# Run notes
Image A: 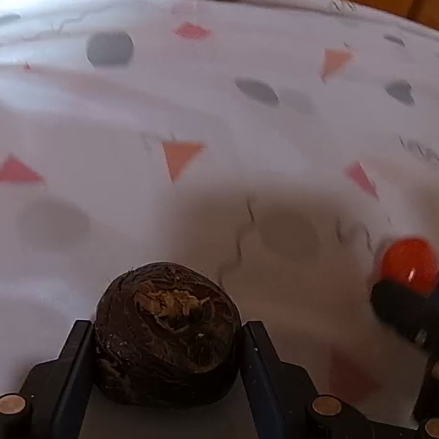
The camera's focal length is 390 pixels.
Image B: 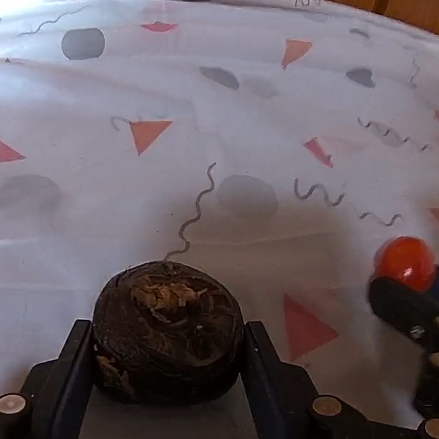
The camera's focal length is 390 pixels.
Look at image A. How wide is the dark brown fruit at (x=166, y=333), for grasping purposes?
4.2cm

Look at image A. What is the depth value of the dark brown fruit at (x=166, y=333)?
10.1cm

